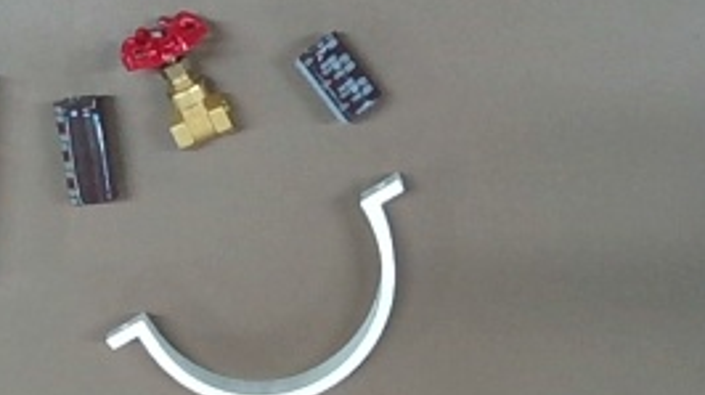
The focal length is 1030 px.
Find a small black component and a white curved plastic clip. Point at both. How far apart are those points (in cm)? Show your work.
Small black component: pixel (327, 62), depth ≈ 58.6 cm
White curved plastic clip: pixel (255, 393), depth ≈ 62.2 cm
Offset in the image plane ≈ 20.1 cm
Depth offset = 62.2 − 58.6 = 3.6 cm
Distance = √(offset in the image plane² + depth offset²) = √(20.1² + 3.6²) = 20.4 cm
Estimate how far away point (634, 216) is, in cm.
61.3
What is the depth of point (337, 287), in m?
0.627
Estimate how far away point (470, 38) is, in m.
0.600
